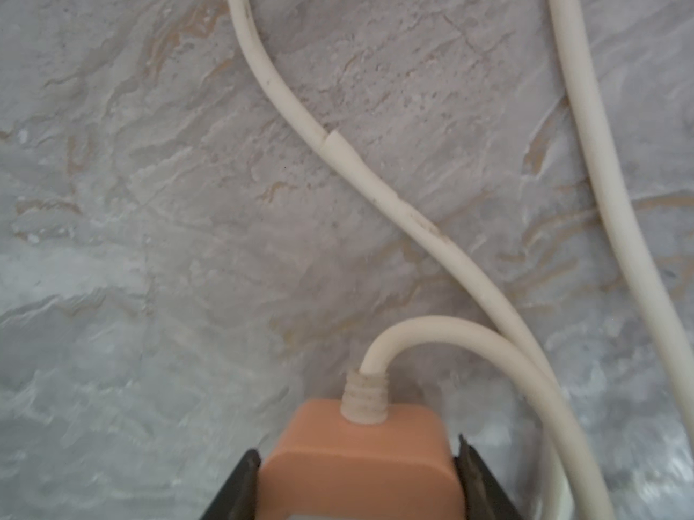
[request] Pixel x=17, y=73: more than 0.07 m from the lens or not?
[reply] Yes
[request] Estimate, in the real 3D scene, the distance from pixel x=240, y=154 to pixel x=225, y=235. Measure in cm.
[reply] Approximately 2.7 cm
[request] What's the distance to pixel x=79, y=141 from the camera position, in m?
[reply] Approximately 0.146 m
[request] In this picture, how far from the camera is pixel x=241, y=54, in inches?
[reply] Approximately 5.0 in
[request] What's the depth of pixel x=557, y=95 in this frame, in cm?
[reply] Approximately 10.2 cm
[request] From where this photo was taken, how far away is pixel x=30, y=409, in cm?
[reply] Approximately 15.8 cm
